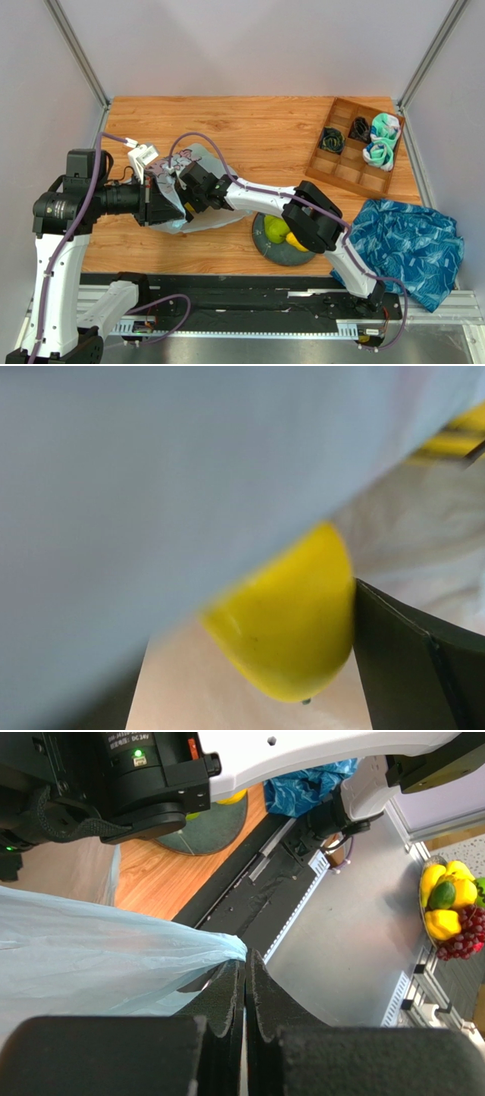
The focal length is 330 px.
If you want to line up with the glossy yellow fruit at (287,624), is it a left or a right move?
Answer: right
